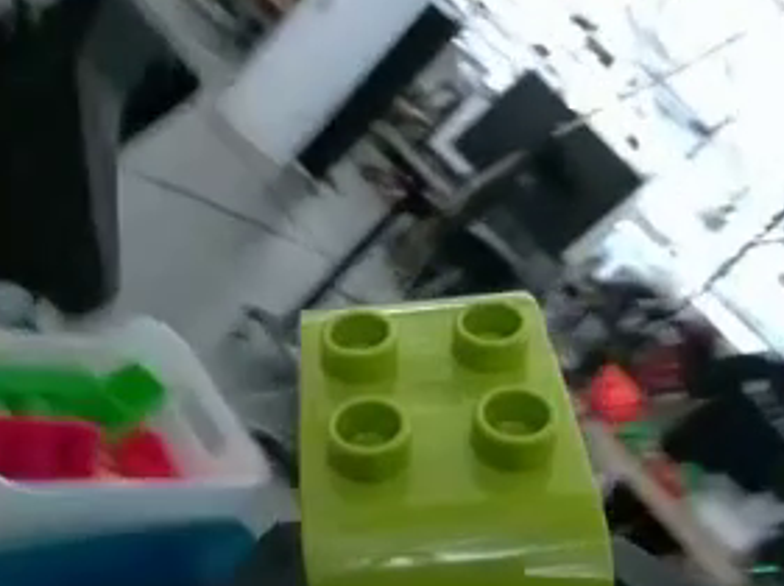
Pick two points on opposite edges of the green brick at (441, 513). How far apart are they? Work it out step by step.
True size ≈ 3.1 cm
Edges: (304, 524), (601, 502)
Size in the image = √((601 - 304)² + (524 - 502)²) = 298 px
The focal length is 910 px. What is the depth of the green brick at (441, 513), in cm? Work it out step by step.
Distance = focal length · true size / size in the image = 910 · 3.1 / 298 = 9.5 cm
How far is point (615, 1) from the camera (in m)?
4.485
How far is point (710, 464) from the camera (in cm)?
337.9
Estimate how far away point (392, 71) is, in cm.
597.7
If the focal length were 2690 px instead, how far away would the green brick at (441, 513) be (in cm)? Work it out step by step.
Distance = focal length · true size / size in the image = 2690 · 3.1 / 298 = 28.0 cm
